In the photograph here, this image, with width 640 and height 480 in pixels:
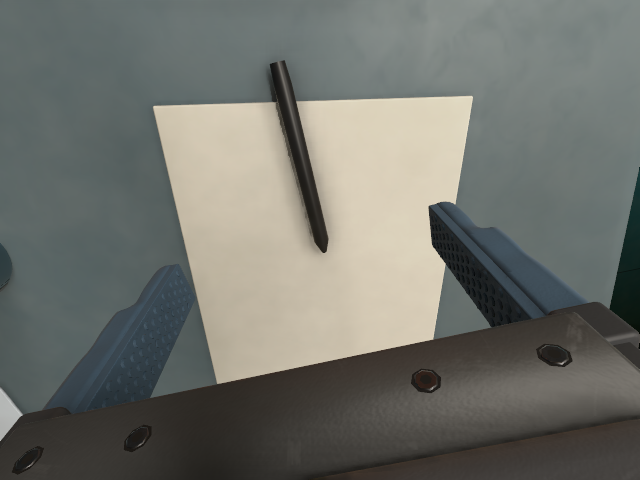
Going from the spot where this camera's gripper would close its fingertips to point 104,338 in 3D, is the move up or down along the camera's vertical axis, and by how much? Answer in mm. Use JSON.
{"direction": "down", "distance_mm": 26}

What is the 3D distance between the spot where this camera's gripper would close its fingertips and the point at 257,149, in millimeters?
124

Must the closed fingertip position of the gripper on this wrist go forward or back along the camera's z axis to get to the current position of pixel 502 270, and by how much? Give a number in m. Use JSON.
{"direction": "back", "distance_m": 0.056}

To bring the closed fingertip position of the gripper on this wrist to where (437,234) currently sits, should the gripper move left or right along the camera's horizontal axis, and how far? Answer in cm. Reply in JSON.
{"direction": "right", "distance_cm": 5.4}

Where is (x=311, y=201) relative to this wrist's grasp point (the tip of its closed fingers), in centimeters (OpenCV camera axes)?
(0.0, -3.5, 10.1)

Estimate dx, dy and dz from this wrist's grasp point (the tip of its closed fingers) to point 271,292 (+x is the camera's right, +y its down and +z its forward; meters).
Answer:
(-0.037, 0.040, 0.151)

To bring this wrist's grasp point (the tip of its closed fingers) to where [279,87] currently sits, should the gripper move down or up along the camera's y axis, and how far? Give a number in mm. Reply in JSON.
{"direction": "up", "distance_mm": 103}

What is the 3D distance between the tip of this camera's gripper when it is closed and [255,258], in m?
0.143

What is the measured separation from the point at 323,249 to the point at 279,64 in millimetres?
135

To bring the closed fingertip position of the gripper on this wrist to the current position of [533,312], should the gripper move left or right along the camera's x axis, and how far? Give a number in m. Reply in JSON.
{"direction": "right", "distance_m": 0.057}

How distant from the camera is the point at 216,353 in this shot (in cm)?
33.3

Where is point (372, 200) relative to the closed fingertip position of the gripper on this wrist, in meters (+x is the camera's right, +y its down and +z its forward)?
(0.047, -0.037, 0.115)

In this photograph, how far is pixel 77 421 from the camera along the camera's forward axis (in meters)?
0.066

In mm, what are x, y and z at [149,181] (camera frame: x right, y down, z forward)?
(-128, -44, 256)

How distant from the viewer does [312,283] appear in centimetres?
30.1

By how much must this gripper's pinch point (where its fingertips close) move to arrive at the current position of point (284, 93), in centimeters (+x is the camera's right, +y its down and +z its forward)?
(-1.7, -10.0, 6.7)

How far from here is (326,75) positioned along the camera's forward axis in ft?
0.752

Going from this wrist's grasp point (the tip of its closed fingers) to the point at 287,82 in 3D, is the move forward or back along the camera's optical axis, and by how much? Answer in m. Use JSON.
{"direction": "forward", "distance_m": 0.065}
